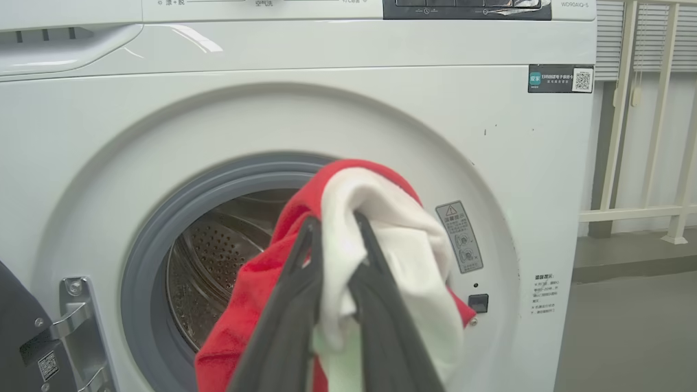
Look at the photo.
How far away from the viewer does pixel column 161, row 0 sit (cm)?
22.8 cm

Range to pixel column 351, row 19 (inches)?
9.9 in

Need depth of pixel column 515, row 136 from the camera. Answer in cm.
30.1 cm

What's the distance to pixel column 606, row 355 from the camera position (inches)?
35.7 in

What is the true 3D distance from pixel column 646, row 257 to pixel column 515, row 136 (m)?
1.387 m

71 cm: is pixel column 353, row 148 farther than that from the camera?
no

